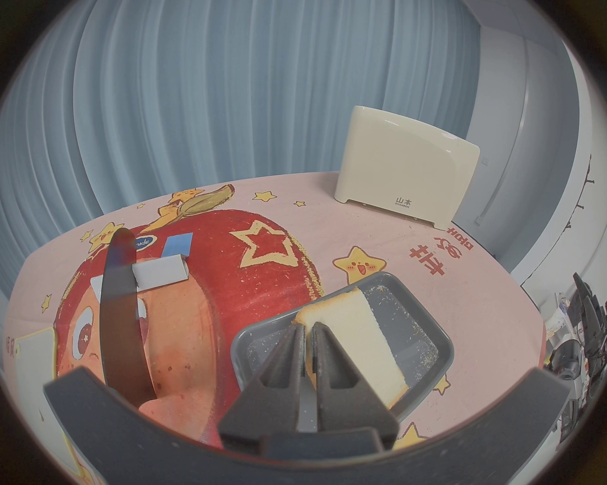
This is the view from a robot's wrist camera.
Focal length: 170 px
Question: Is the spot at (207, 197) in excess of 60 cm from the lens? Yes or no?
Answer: no

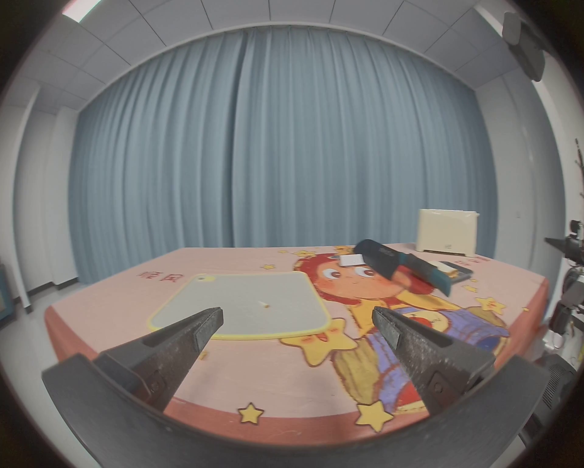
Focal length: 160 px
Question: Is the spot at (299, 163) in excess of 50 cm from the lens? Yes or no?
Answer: yes

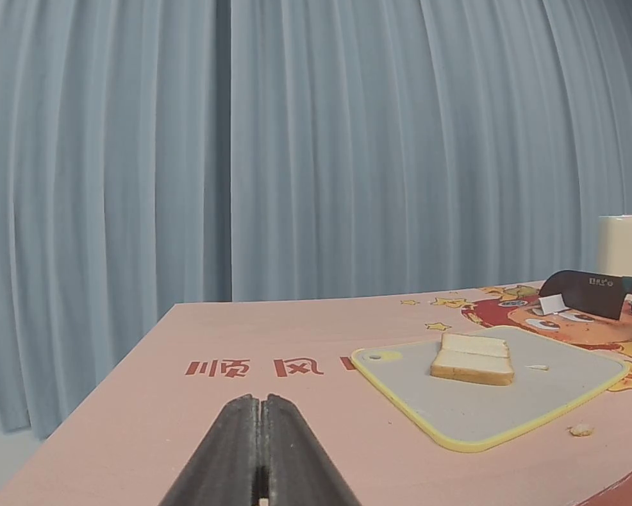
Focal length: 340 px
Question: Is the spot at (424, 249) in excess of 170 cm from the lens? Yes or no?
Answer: no

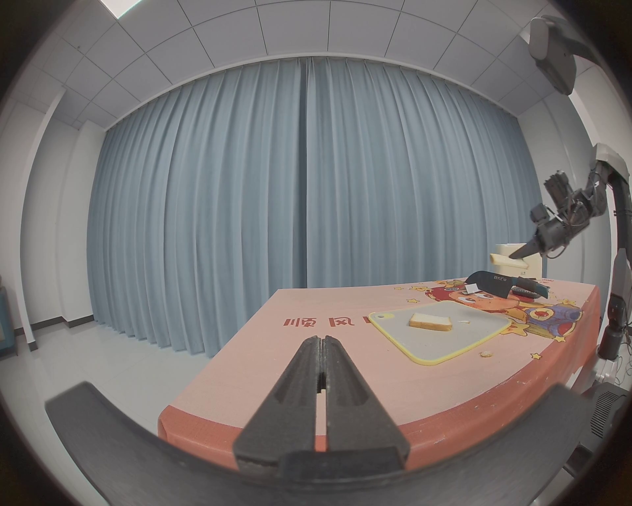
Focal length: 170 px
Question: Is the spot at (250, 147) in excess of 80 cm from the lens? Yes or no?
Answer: yes

